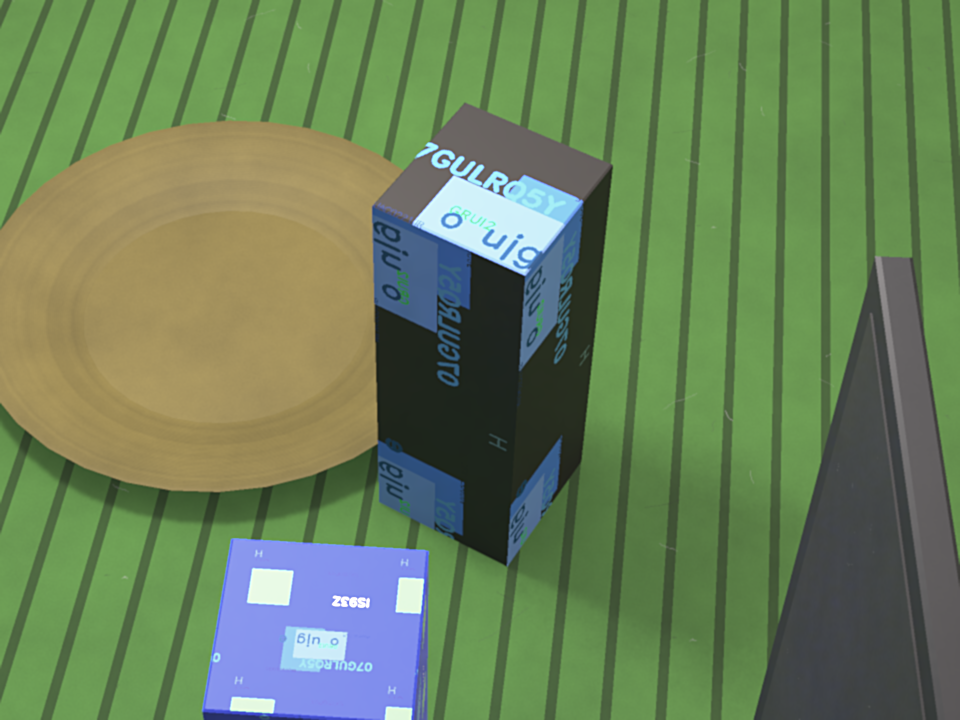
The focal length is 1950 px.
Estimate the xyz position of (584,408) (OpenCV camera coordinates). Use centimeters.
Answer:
(4.8, 2.2, 90.2)

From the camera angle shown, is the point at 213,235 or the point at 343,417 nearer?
the point at 343,417

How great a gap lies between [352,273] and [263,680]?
39.5 centimetres

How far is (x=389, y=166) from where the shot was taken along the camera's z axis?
1.037m

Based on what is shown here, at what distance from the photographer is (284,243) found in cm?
102.1

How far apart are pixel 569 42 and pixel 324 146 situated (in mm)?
176

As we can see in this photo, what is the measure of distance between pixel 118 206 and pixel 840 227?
1.260 feet

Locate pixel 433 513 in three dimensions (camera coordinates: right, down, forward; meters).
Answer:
(-0.021, 0.071, 0.900)

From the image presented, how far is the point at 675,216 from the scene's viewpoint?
1046 millimetres

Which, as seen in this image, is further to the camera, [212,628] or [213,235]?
[213,235]

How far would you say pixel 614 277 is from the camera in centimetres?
101.6

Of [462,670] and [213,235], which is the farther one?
[213,235]

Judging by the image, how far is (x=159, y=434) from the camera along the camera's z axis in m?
0.931

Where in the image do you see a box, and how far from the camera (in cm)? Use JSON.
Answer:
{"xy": [486, 327], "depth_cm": 78.1}

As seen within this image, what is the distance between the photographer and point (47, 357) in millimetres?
958

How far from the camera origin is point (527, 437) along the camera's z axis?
839 mm

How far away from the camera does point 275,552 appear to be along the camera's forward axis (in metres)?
0.676

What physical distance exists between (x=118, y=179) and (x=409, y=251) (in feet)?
1.019
